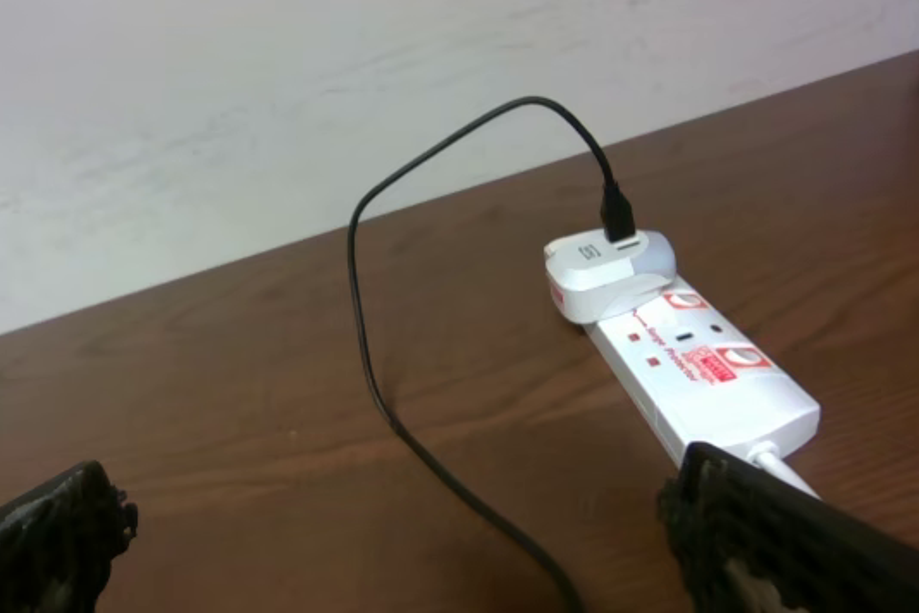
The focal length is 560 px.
For this image, determine the depth of the white adapter near (610, 276). Tell me briefly.
Answer: The camera is 31.7 centimeters from the white adapter near (610, 276).
Distance of the narrow white power-strip socket near (713, 391) from the gripper fingertips? Tell me briefly.
Answer: The fingertips are 22.8 centimeters from the narrow white power-strip socket near (713, 391).
Which way, and how far, should the hand shift sideways to be centered on the white adapter near (610, 276)? Tell me briefly.
Answer: Something like 12.9 centimeters right.
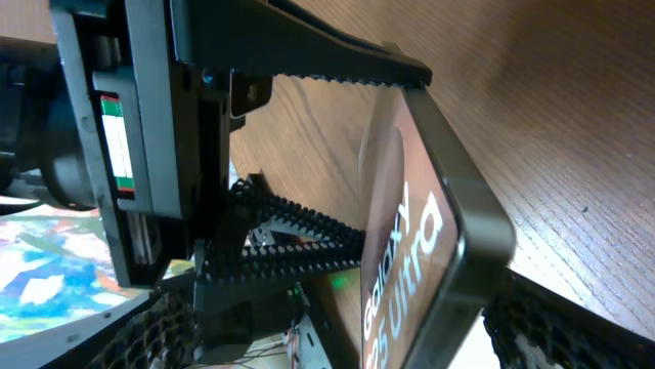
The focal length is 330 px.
For this image, determine the depth of the phone near (440, 230). Tell me briefly.
Answer: The camera is 5.5 centimeters from the phone near (440, 230).
Which way, and how far, should the hand shift sideways to be centered on the phone near (440, 230)? Tell me briefly.
Answer: Something like 2.0 centimeters right.
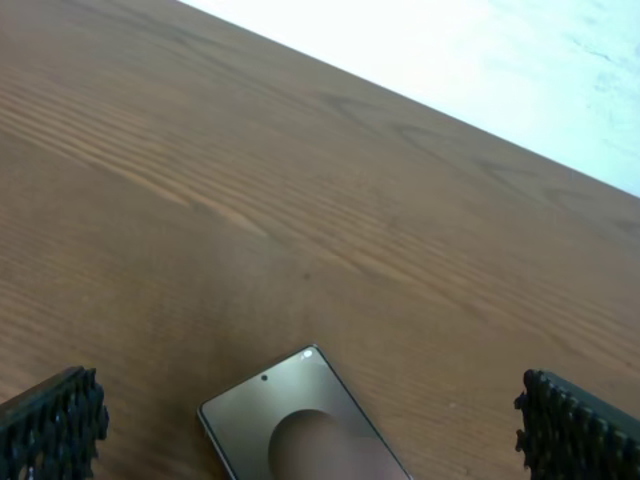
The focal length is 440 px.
For this image, determine the depth of the phone near (288, 427). Tell me briefly.
Answer: The camera is 22.3 centimeters from the phone near (288, 427).
Which way, and how far, should the hand shift sideways to be centered on the phone near (288, 427)? Tell me briefly.
Answer: Something like 1.6 centimeters left.
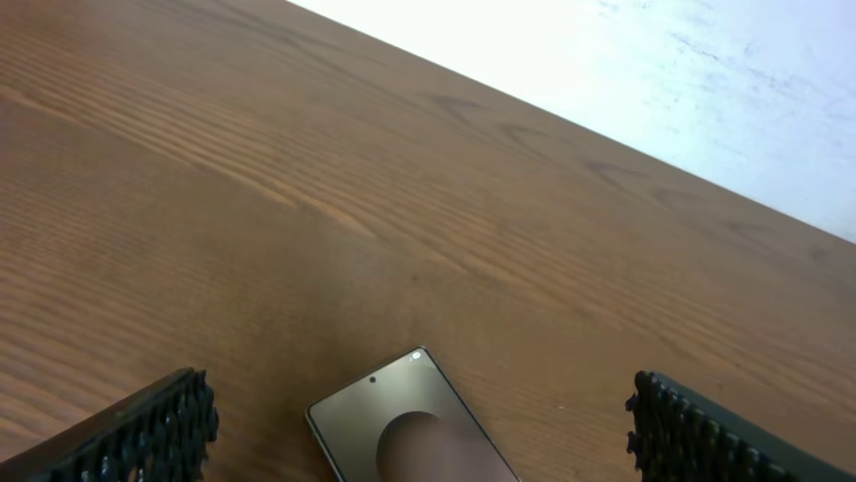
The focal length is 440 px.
For this image, determine the depth of the phone near (399, 433). Tell me briefly.
Answer: The camera is 22.2 centimeters from the phone near (399, 433).
Which way, and how far, should the hand shift sideways to be centered on the phone near (399, 433)? Tell me briefly.
Answer: Something like 1.6 centimeters left.
